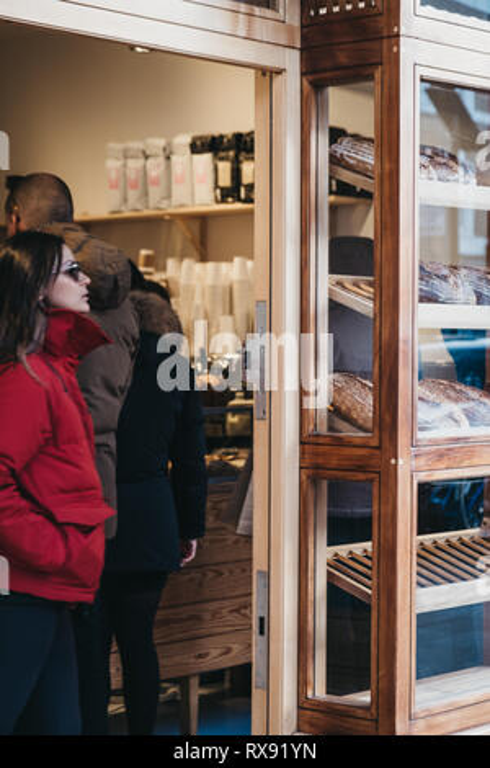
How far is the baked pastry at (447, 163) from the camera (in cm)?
340.0
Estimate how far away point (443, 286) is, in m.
3.422
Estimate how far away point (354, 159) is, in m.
3.275
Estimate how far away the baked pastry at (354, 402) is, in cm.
328.1
